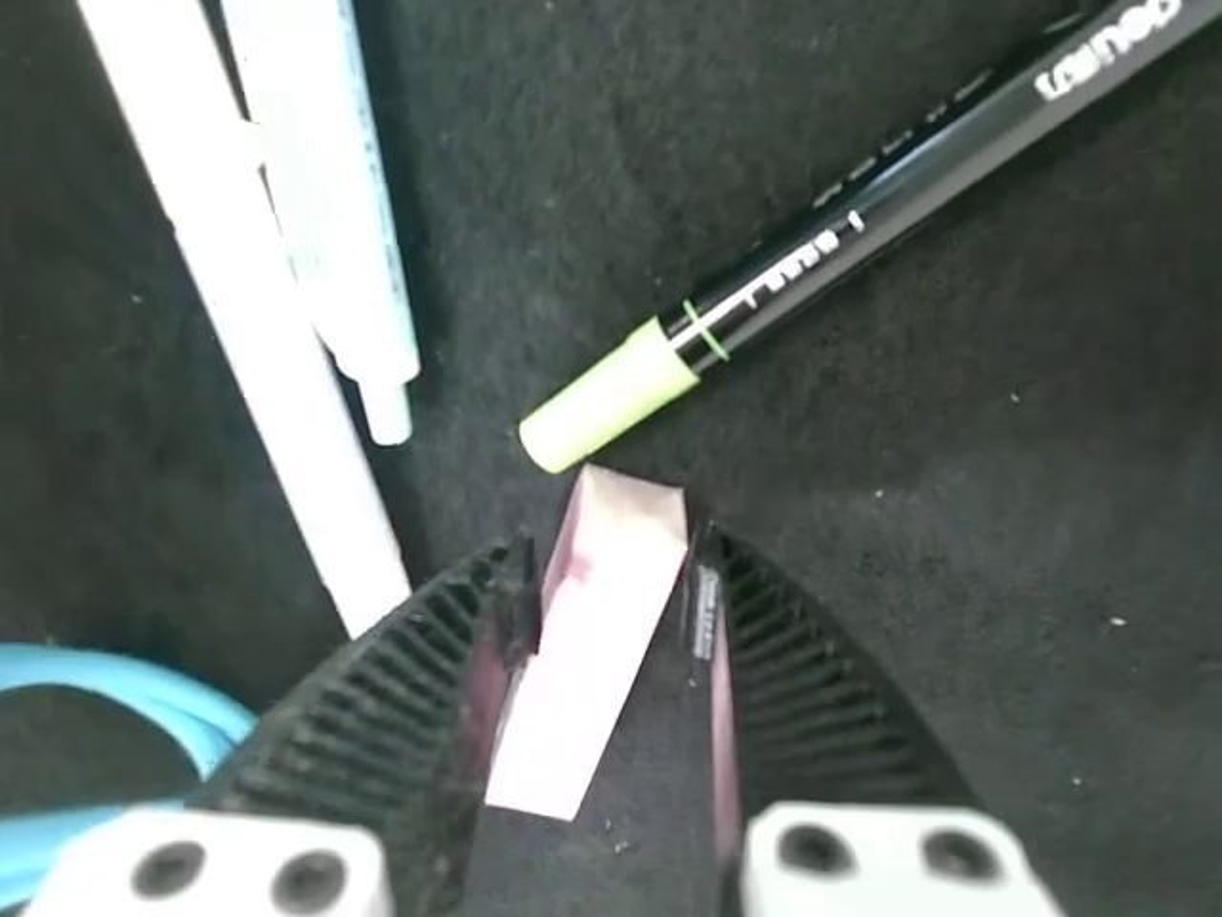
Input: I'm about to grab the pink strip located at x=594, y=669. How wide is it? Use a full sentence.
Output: The true width of the pink strip located at x=594, y=669 is 0.017m.
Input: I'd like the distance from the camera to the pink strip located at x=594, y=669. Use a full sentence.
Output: From the viewpoint of this photo, the pink strip located at x=594, y=669 is 0.137m away.
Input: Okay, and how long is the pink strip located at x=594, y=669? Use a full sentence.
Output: Measured end to end, the pink strip located at x=594, y=669 is approximately 0.061m.
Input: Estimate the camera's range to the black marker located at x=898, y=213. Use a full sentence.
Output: From the viewpoint of this photo, the black marker located at x=898, y=213 is 0.111m away.
